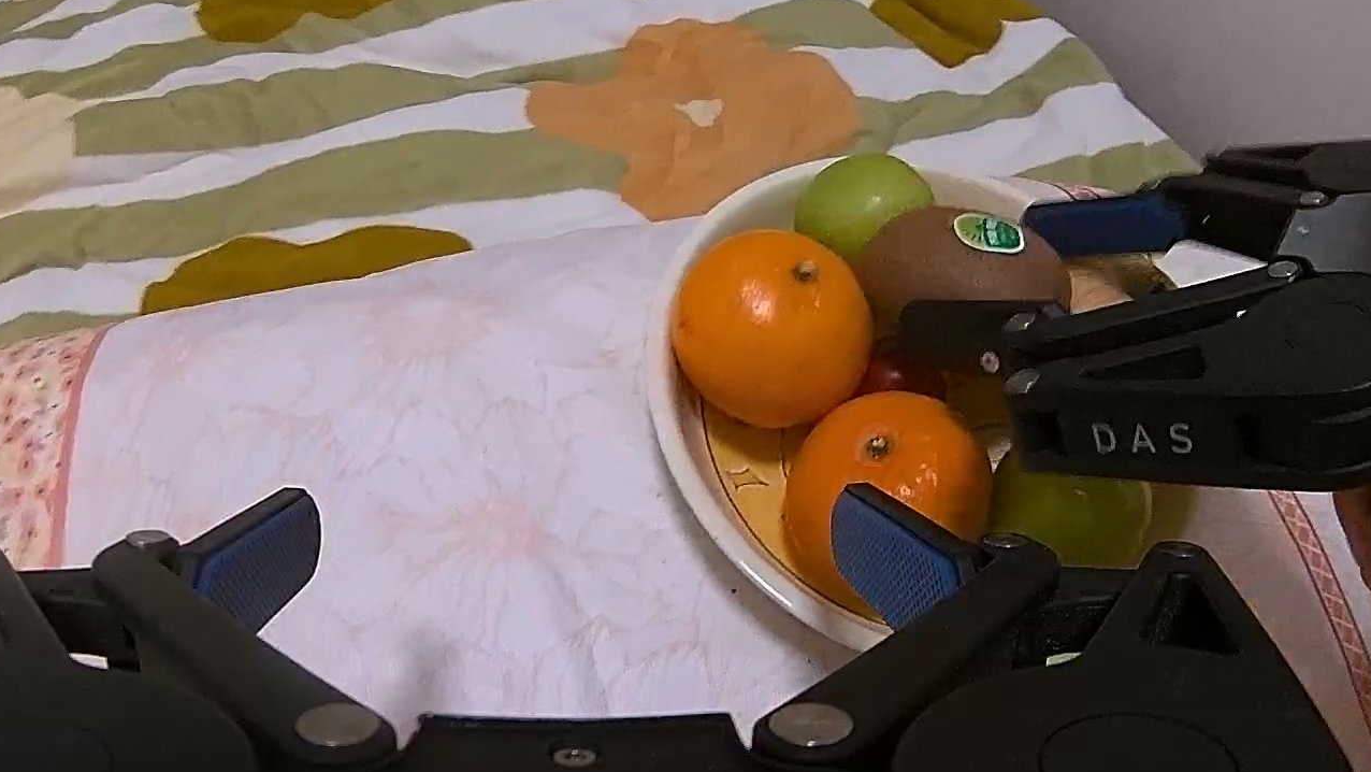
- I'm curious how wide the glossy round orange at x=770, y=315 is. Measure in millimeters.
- About 60 mm.
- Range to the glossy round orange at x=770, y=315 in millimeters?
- About 222 mm.
